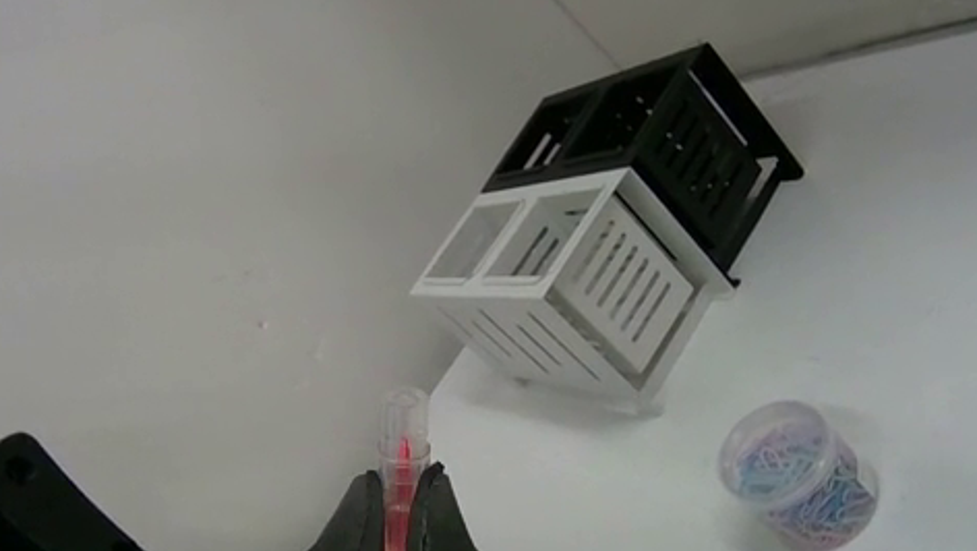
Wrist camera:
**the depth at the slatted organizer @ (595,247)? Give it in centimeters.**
52.3 centimeters.

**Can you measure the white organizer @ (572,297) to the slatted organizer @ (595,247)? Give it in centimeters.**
3.6 centimeters.

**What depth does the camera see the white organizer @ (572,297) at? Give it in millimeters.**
519 millimeters.

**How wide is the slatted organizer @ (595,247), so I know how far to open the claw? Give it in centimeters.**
27.0 centimeters.

